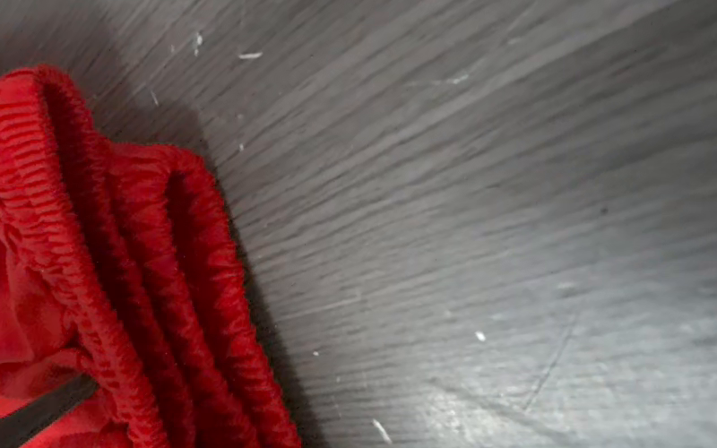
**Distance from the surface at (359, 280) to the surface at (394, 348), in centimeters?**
1.7 centimeters

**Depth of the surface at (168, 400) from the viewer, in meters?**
0.158 meters

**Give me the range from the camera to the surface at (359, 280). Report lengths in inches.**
6.1 inches

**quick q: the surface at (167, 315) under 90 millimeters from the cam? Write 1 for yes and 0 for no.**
0

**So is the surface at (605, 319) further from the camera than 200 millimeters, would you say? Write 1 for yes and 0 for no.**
0

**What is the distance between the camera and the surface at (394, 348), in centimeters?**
15.7 centimeters

